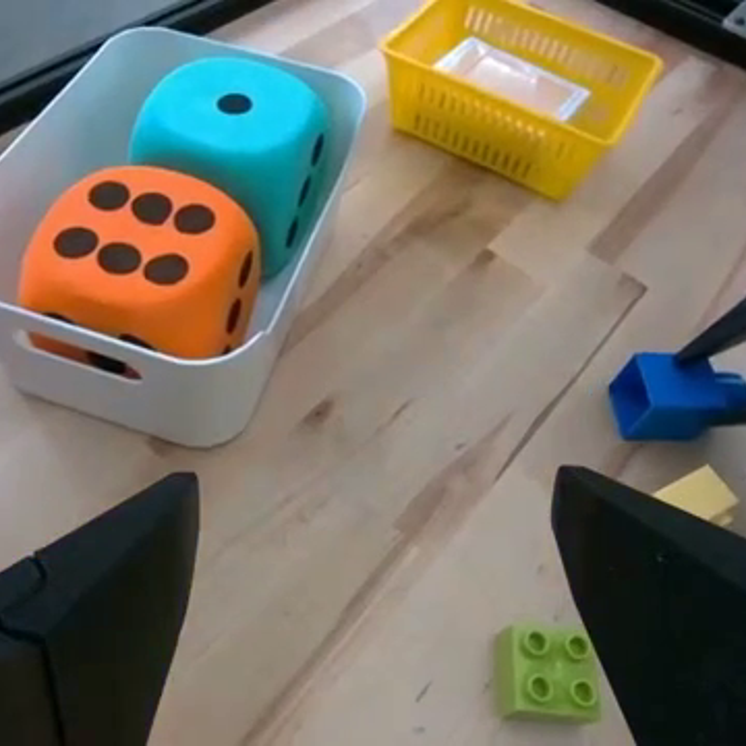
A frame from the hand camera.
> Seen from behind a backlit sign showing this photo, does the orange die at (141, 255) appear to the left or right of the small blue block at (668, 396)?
Right
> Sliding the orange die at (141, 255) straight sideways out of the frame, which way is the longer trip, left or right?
Right
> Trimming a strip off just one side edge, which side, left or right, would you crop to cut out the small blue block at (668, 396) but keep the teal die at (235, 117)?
Right
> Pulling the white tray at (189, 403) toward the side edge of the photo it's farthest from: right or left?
Right
